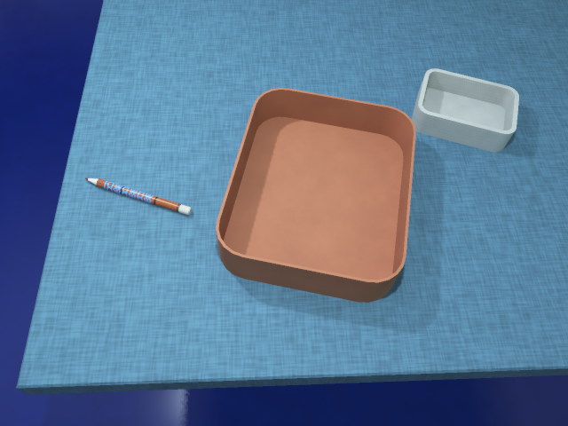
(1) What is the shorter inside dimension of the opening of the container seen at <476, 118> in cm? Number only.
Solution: 6.8
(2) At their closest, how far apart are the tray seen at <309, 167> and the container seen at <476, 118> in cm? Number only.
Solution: 3.1
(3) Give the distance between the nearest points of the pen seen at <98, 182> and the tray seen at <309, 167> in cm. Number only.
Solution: 3.9
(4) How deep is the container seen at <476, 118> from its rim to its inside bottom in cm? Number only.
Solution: 2.7
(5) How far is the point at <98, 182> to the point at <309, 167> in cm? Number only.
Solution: 22.7
